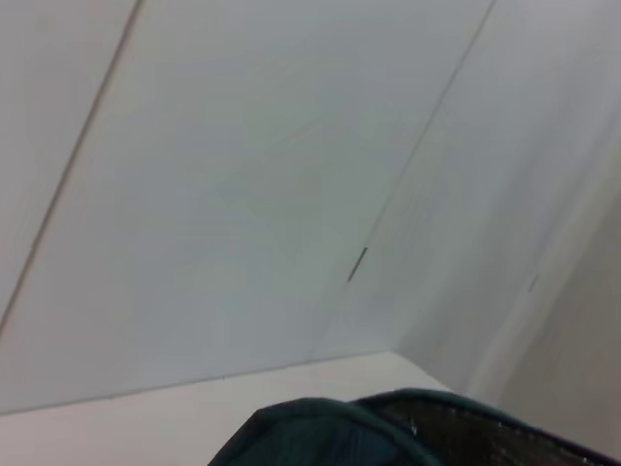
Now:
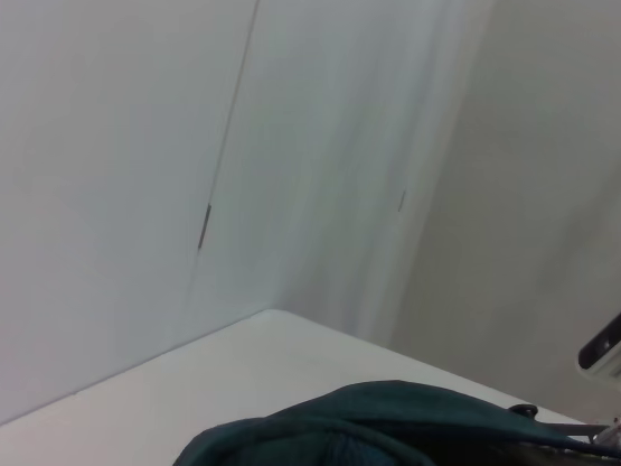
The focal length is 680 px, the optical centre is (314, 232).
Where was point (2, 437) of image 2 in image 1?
[166, 397]
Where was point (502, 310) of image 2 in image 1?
[613, 416]
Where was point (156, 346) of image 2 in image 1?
[291, 356]
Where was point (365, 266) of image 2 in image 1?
[483, 335]
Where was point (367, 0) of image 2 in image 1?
[547, 89]
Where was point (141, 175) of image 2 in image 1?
[322, 206]
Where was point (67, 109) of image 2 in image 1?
[286, 142]
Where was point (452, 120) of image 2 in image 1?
[601, 213]
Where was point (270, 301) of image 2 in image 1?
[391, 344]
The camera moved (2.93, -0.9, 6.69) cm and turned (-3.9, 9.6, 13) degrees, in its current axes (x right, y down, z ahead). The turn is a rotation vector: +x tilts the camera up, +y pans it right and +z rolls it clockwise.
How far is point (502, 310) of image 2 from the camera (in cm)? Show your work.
Match in image 1: (613, 416)
Lens distortion: small
Corrected for the turn = (613, 416) rotated by (3.9, -9.6, -13) degrees = (509, 304)
Shift in x = 509 - 502 = 7 px, too small to triangulate
Depth by eye ~ 162.1 cm
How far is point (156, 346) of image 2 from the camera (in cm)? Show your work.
Match in image 1: (291, 356)
Lens distortion: small
Corrected for the turn = (291, 356) rotated by (3.9, -9.6, -13) degrees = (201, 326)
Shift in x = 201 - 156 = 45 px
Pixels from centre = 201 - 314 = -113 px
Depth = (focal length * move right - pixels from centre * move ahead) / shift = (680 * 2.93 - (-113) * 6.69) / 45 = (1992.4 - (-755.97)) / 45 = 2748.37 / 45 = 61.1 cm
